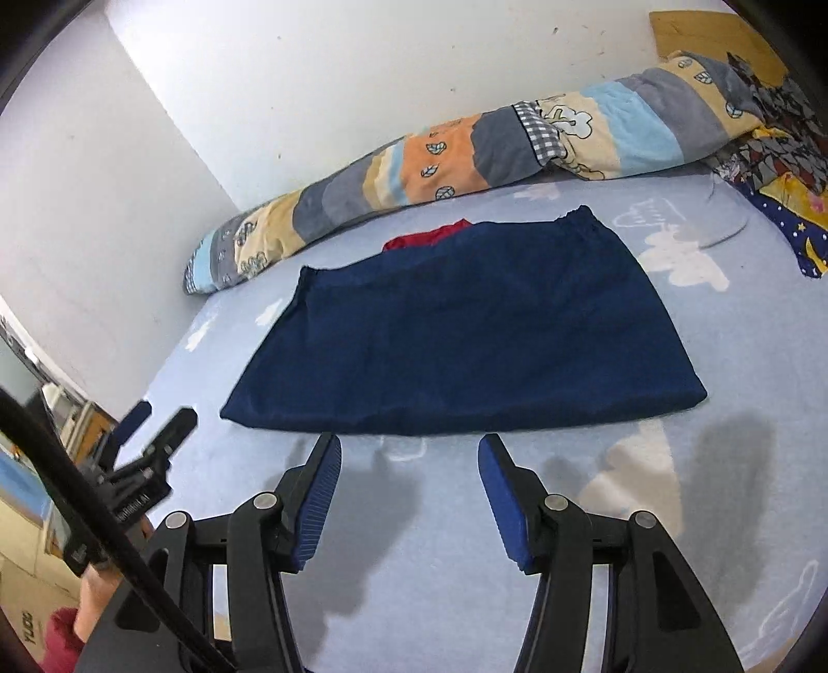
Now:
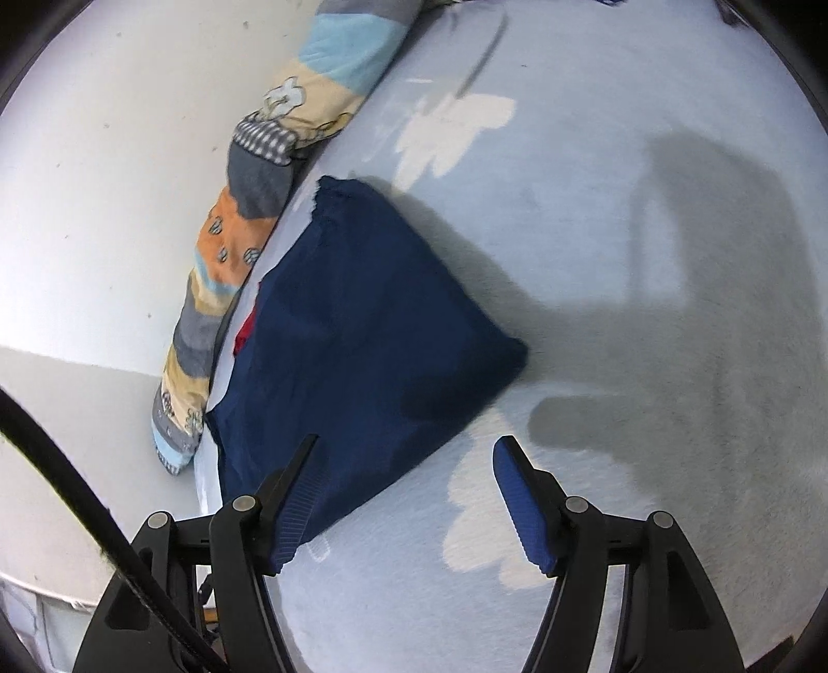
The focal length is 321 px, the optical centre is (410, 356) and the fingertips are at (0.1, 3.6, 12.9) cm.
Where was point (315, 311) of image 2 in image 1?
[532, 278]
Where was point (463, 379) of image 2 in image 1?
[660, 394]
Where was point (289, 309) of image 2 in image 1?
[511, 261]
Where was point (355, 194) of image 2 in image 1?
[612, 242]
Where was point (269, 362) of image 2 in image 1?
[462, 281]
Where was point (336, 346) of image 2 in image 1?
[546, 316]
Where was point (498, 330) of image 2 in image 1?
[699, 383]
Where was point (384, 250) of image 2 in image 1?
[632, 297]
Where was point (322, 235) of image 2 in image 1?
[561, 237]
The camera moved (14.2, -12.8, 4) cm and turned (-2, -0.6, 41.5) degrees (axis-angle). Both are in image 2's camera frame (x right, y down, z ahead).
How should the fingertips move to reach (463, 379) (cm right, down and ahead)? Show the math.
In image 1: (660, 394)
Lens distortion: too large to triangulate
Depth: about 15.4 cm
Right of the camera = (x - centre x) * depth / focal length = (463 - 410) * 15.4 / 321 = 2.5 cm
Down from the camera = (y - centre y) * depth / focal length = (379 - 356) * 15.4 / 321 = 1.1 cm
From the fingertips = (right, down, depth) - fingertips = (2.5, 1.1, 15.4) - (0.1, 3.6, 12.9) = (2.4, -2.5, 2.5) cm
Between the fingers? no
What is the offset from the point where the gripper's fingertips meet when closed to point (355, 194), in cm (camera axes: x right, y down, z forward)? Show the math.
In image 1: (612, 242)
Lens distortion: too large to triangulate
Depth: about 26.1 cm
Right of the camera: about -5.0 cm
Down from the camera: about -14.6 cm
From the fingertips = (right, down, depth) - fingertips = (-5.0, -14.6, 26.1) - (0.1, 3.6, 12.9) = (-5.1, -18.2, 13.2) cm
Between the fingers? no
